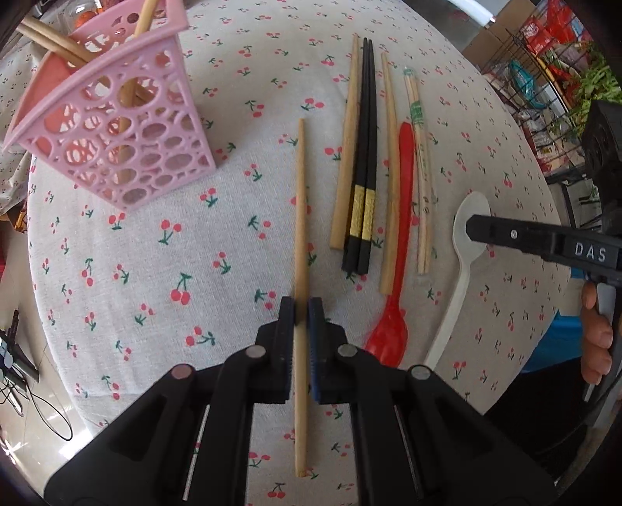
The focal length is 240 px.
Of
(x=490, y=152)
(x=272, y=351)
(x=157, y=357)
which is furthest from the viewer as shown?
(x=490, y=152)

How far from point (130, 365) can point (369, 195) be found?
0.601 feet

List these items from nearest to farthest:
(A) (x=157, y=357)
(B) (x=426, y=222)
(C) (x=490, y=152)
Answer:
1. (A) (x=157, y=357)
2. (B) (x=426, y=222)
3. (C) (x=490, y=152)

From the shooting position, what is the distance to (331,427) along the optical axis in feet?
0.38

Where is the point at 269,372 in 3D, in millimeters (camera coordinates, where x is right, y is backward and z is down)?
(-10, -68, 41)

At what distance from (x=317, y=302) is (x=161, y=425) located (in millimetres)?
86

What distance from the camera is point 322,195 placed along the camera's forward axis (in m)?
0.14

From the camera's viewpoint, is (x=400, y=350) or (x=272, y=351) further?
(x=400, y=350)

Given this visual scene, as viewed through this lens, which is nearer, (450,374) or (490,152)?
(450,374)

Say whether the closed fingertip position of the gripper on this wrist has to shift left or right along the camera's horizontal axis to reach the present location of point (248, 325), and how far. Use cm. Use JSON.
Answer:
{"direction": "left", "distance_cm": 2.8}

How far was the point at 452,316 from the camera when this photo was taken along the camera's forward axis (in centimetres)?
13.8

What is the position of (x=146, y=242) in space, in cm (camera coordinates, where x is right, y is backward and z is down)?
(-9.2, -12.2, -0.1)

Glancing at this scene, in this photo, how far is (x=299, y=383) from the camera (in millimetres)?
115

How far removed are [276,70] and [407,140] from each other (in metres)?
0.12

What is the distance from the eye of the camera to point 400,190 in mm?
150

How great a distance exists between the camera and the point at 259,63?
15.6 centimetres

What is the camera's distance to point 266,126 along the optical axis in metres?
0.15

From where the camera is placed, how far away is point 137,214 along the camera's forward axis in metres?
0.12

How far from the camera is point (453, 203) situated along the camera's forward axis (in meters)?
0.16

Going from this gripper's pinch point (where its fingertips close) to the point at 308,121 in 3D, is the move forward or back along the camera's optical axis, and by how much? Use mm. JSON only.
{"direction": "forward", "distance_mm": 20}

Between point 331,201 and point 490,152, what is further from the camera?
point 490,152

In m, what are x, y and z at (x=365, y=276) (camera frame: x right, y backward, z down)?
(0.038, -0.137, 0.019)

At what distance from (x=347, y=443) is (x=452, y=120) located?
0.29 meters

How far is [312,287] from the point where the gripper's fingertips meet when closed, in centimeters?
1.3

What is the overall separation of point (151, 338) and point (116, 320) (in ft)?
0.09

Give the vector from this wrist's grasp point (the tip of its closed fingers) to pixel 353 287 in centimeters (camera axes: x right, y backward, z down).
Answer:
(3.1, -0.5, -1.0)
